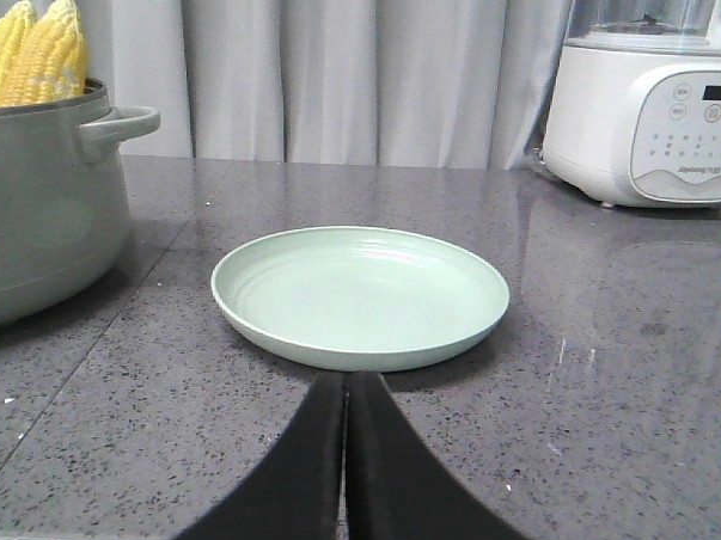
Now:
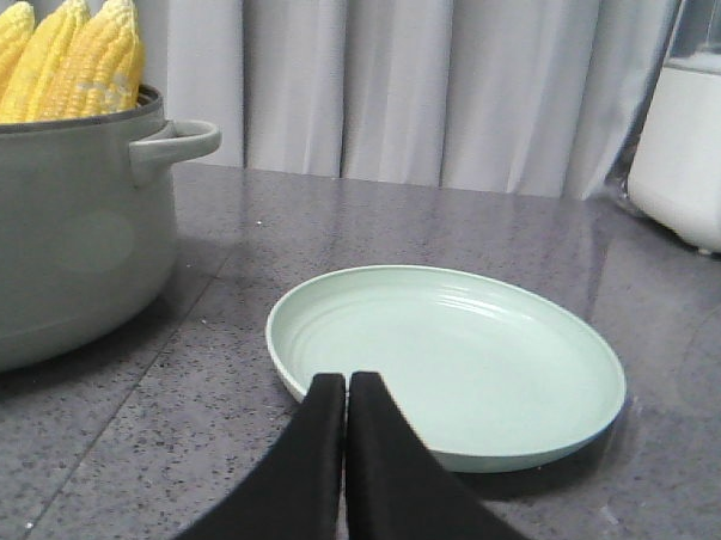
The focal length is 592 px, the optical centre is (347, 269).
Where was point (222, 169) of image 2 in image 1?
[173, 159]
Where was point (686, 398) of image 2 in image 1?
[571, 316]
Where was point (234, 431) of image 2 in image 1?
[188, 362]
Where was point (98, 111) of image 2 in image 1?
[50, 100]
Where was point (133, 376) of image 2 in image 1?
[99, 328]
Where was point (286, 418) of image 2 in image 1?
[232, 350]
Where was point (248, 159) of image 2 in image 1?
[196, 149]
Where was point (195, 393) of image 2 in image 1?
[153, 337]
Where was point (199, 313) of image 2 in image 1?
[154, 278]
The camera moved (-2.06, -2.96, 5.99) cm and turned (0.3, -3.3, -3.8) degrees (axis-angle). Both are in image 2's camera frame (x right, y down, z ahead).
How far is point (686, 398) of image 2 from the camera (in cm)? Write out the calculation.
Same point in image 1: (571, 316)
Lens distortion: small
With the camera's turn undone = (571, 316) rotated by (-0.3, 3.3, 3.8) degrees = (607, 337)
Parallax in x = 607 - 686 = -79 px
Pixels from centre = 607 - 347 = 260 px
Depth = (focal length × move right - pixels from centre × move ahead) / parallax = (592 × (-2.06) - 260 × 5.99) / (-79) = (-1219.52 - 1557.4) / (-79) = -2776.92 / (-79) = 35.2 cm
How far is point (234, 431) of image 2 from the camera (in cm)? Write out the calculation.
Same point in image 1: (188, 362)
Lens distortion: small
With the camera's turn undone = (188, 362) rotated by (-0.3, 3.3, 3.8) degrees = (218, 354)
Parallax in y = 354 - 431 = -77 px
Pixels from centre = 354 - 269 = 85 px
Depth = (focal length × move down - pixels from centre × move ahead) / parallax = (592 × (-2.96) - 85 × 5.99) / (-77) = (-1752.32 - 509.15) / (-77) = -2261.47 / (-77) = 29.4 cm
